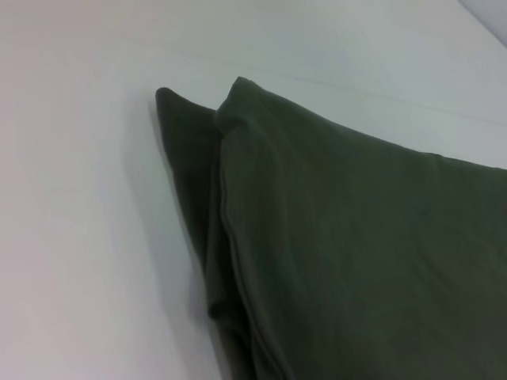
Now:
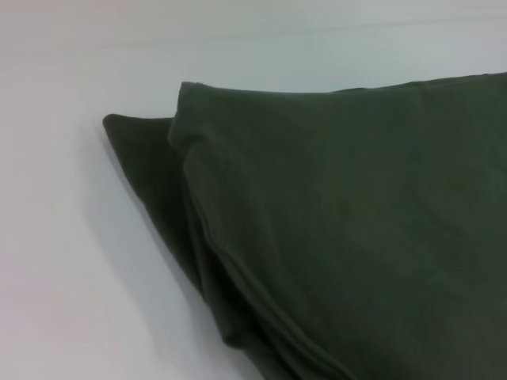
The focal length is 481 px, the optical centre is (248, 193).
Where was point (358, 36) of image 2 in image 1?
[396, 109]
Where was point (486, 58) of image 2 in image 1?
[505, 162]
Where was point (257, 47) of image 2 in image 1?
[307, 90]
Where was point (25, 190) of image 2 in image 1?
[78, 149]
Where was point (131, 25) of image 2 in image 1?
[198, 37]
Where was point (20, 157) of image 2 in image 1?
[79, 119]
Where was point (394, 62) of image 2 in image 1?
[424, 140]
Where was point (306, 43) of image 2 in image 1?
[349, 100]
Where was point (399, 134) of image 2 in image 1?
[421, 204]
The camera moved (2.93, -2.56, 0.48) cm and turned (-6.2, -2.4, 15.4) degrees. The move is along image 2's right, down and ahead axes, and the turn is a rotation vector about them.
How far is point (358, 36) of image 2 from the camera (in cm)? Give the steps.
In image 1: (396, 109)
Lens distortion: small
Corrected for the turn = (396, 109) rotated by (6.2, 2.4, -15.4) degrees = (387, 12)
Shift in x = 387 - 358 = 29 px
Pixels from centre = 387 - 248 = 139 px
Depth = (focal length * move right - pixels from centre * move ahead) / shift = (481 * 2.93 - 139 * 0.48) / 29 = (1409.33 - 66.72) / 29 = 1342.61 / 29 = 46.3 cm
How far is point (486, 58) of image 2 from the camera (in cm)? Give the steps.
In image 1: (505, 162)
Lens distortion: small
Corrected for the turn = (505, 162) rotated by (6.2, 2.4, -15.4) degrees = (512, 35)
Shift in x = 512 - 486 = 26 px
Pixels from centre = 512 - 248 = 264 px
Depth = (focal length * move right - pixels from centre * move ahead) / shift = (481 * 2.93 - 264 * 0.48) / 26 = (1409.33 - 126.72) / 26 = 1282.61 / 26 = 49.3 cm
